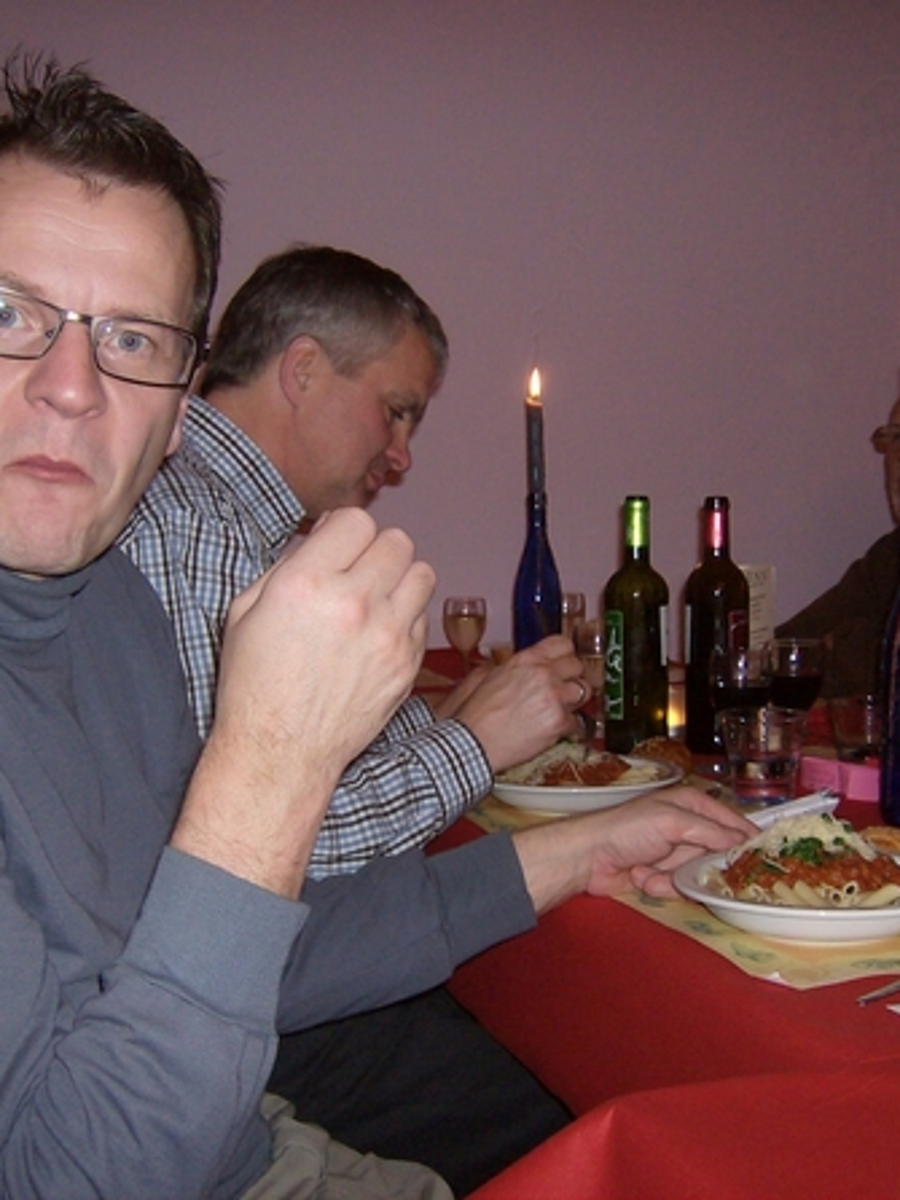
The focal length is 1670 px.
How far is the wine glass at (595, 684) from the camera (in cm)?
206.0
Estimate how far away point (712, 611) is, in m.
1.943
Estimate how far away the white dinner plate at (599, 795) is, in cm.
160.0
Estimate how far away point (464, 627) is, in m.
2.408
